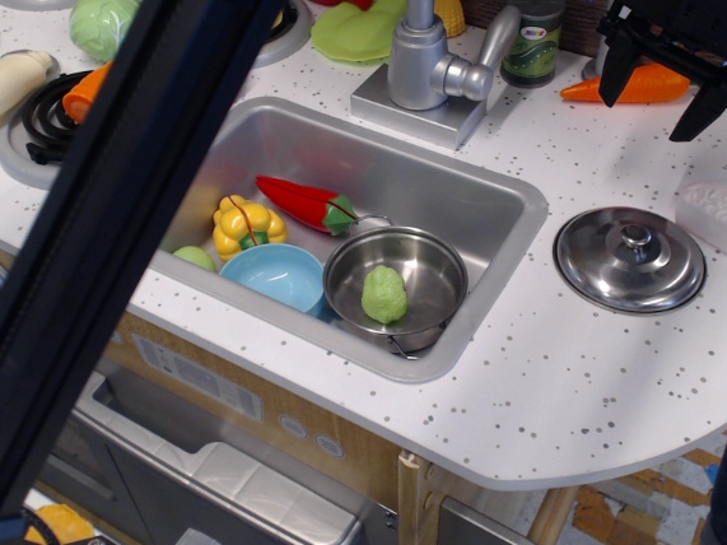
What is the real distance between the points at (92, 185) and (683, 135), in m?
0.40
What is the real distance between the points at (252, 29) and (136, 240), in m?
0.05
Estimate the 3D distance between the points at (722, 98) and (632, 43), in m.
0.06
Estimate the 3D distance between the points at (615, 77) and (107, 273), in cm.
37.2
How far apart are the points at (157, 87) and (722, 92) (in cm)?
37.0
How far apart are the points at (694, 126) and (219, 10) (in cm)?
37.4
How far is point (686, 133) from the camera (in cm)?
46.9
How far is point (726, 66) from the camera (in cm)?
45.1
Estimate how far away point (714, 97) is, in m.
0.44
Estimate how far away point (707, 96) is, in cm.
44.5
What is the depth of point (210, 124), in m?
0.17
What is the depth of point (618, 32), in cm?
44.8
